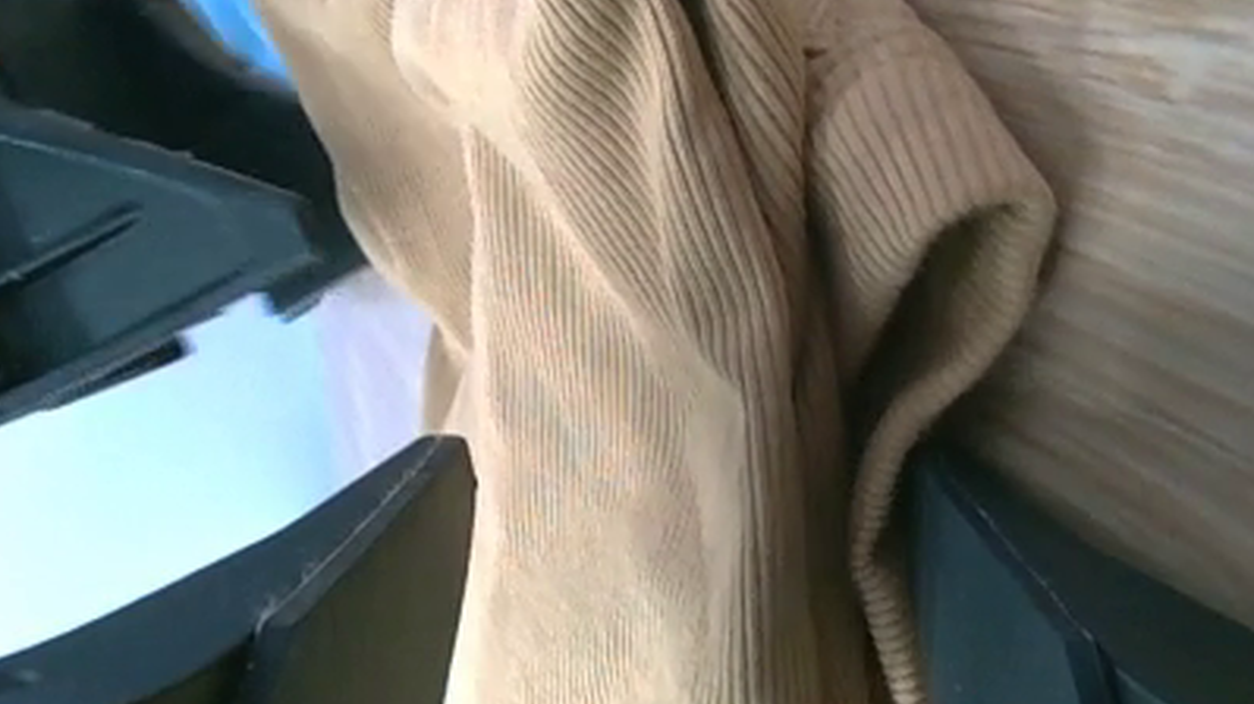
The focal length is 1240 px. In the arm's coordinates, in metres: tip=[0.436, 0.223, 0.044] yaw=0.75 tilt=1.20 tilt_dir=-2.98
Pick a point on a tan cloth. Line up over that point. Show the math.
Tan cloth: pixel (718, 231)
Where the gripper would land: (682, 464)
Offset right in the picture ≈ 0.014 m
Offset up in the picture ≈ 0.032 m
Picture right, in the arm's axes = (cos(yaw), sin(yaw)) = (cos(0.75), sin(0.75)) = (0.732, 0.682)
Picture up, in the arm's axes = (-sin(yaw), cos(yaw)) = (-0.682, 0.732)
Move = offset right * picture right + offset up * picture up = 0.014 * (0.732, 0.682) + 0.032 * (-0.682, 0.732) = (-0.012, 0.033) m
Goal = tip + move = (0.436, 0.223) + (-0.012, 0.033) = (0.424, 0.256) m
Distance to move = sqrt((-0.012)^2 + 0.033^2) = 0.035 m
Lined up before moving (within 0.02 m)? 0.035 >= 0.02, so no
